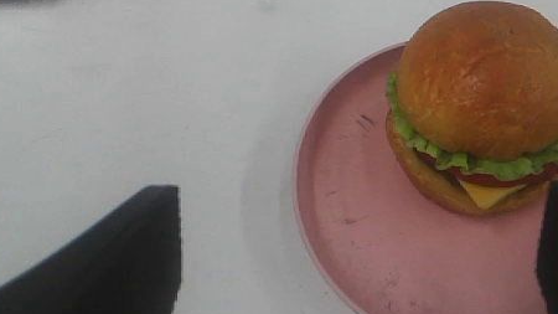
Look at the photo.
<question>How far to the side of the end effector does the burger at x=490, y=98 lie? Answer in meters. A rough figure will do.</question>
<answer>Right 0.07 m.</answer>
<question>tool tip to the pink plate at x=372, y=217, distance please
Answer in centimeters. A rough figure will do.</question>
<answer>25 cm.</answer>
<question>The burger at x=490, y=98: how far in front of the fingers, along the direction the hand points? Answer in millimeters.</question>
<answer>177 mm.</answer>
